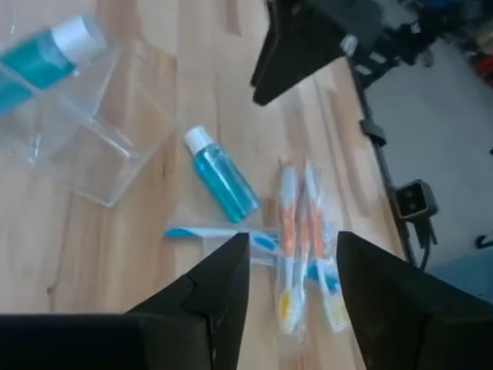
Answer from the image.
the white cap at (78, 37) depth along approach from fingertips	10.9cm
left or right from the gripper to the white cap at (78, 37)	left
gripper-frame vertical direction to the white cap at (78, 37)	up
